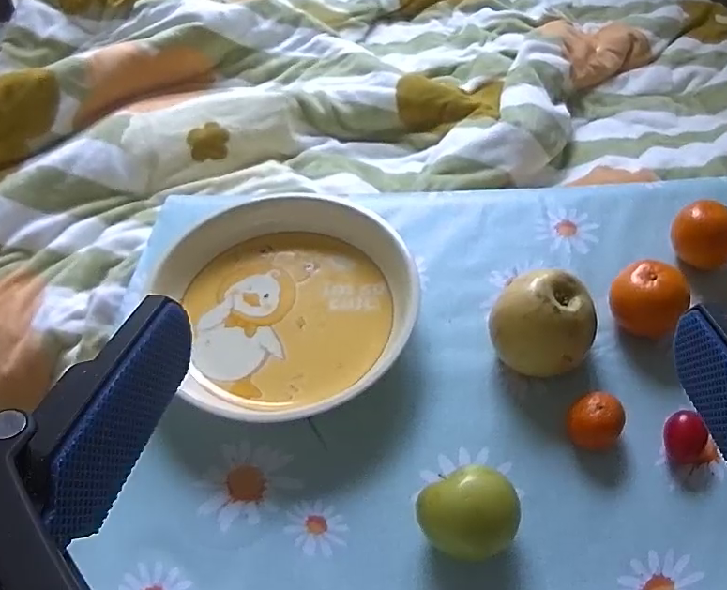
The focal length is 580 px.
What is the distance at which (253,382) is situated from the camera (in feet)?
1.279

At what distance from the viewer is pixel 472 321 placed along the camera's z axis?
41.5 cm

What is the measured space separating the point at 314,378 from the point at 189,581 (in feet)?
0.535

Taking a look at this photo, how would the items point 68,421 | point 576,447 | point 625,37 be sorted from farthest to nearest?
point 625,37 > point 576,447 > point 68,421

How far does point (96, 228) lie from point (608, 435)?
71.9 cm

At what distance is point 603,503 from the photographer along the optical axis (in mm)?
317

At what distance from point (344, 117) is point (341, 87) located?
6.2 centimetres

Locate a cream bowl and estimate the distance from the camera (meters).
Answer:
[376, 259], 0.442 meters

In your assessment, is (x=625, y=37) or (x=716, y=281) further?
(x=625, y=37)

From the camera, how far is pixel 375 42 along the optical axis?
1063 mm

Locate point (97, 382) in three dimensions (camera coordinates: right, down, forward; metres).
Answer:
(-0.045, 0.017, 0.092)

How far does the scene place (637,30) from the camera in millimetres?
925

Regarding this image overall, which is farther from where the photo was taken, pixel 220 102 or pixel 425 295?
pixel 220 102

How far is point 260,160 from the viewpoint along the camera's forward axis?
2.746 ft

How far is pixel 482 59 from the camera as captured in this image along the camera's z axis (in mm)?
946

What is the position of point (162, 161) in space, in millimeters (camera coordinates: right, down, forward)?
(-305, -185, 819)

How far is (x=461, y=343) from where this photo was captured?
0.405 metres

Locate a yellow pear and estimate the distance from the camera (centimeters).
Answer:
[544, 321], 34.2 centimeters

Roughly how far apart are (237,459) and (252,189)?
51.1 centimetres

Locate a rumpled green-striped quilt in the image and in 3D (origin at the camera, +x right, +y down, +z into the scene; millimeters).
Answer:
(271, 87), at (-154, -327, 884)
